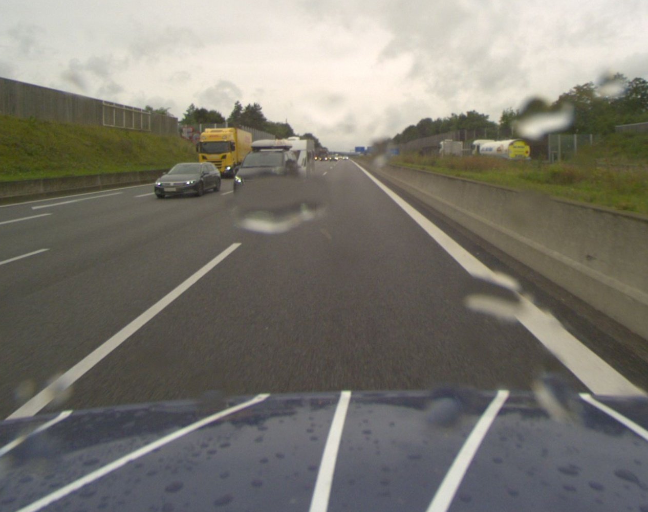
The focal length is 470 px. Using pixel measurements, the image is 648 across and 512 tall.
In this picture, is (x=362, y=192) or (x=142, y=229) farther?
(x=362, y=192)

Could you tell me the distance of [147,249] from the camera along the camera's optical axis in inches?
361

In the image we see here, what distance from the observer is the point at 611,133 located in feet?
174

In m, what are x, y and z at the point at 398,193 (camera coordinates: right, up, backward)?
(3.01, 2.53, -18.48)

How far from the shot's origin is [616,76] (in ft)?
213

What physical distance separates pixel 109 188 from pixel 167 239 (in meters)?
19.7

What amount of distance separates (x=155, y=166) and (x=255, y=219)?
3031cm

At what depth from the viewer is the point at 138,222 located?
12977 mm

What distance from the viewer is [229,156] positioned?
114 feet

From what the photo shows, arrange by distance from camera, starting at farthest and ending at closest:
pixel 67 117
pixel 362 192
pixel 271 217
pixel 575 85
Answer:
pixel 575 85, pixel 67 117, pixel 362 192, pixel 271 217

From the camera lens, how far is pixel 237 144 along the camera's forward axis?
120 feet

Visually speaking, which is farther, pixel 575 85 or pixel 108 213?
pixel 575 85

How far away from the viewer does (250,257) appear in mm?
8044

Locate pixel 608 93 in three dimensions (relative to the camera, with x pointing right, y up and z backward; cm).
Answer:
(4541, 2544, -6831)

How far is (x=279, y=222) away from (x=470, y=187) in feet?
16.1

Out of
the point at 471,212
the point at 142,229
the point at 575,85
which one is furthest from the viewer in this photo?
the point at 575,85

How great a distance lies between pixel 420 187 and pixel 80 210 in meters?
11.8

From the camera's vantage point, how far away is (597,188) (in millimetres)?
8029

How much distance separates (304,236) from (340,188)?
1294 cm

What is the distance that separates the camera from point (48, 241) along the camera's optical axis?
1069 cm

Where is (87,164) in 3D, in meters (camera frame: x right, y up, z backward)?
(-15.26, 6.02, -30.35)

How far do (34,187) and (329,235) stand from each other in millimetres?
17466

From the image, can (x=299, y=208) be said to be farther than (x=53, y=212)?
No
